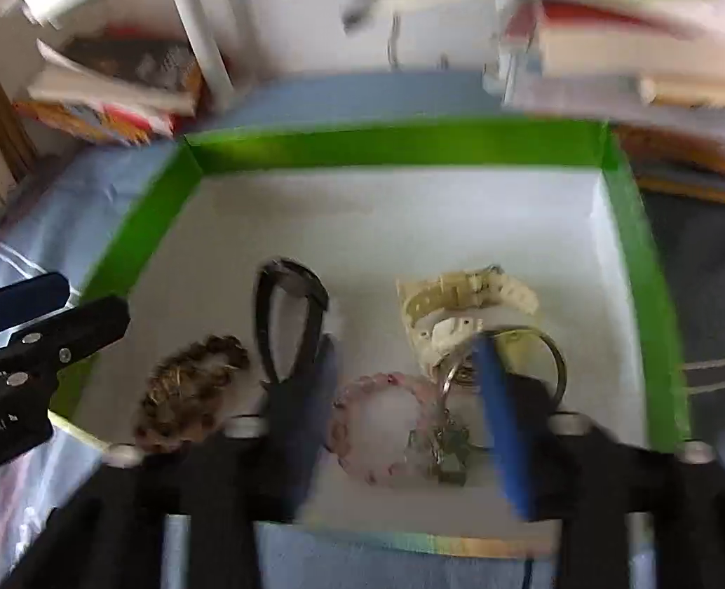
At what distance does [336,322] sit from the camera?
23.7 cm

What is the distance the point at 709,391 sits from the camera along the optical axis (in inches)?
6.26

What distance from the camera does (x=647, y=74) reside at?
161 millimetres

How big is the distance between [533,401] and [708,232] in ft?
0.705

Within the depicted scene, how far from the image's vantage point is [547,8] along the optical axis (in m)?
0.161

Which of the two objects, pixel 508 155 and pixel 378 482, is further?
pixel 508 155

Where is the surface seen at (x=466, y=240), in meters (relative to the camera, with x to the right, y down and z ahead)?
(0.059, -0.030, 0.239)

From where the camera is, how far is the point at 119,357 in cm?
22.8

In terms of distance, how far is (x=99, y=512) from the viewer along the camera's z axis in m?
0.061

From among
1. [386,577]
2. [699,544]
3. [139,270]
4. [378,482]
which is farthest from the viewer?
[139,270]

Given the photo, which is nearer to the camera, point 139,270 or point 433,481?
point 433,481

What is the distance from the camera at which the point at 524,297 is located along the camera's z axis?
198 millimetres

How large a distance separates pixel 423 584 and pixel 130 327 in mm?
210

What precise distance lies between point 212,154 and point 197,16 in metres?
0.255

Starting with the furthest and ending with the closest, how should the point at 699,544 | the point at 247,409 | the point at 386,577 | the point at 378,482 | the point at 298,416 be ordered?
the point at 247,409 → the point at 378,482 → the point at 386,577 → the point at 298,416 → the point at 699,544

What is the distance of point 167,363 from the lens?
23.8 centimetres

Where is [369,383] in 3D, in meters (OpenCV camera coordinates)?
(0.003, 0.044, 0.211)

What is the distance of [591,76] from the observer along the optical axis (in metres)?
0.196

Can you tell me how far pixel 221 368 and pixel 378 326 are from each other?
9.0 cm

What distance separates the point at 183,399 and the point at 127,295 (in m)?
0.073

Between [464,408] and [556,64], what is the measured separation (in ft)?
0.569

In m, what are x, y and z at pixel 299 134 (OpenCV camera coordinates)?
(-0.039, -0.094, 0.244)

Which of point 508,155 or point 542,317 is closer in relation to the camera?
point 542,317
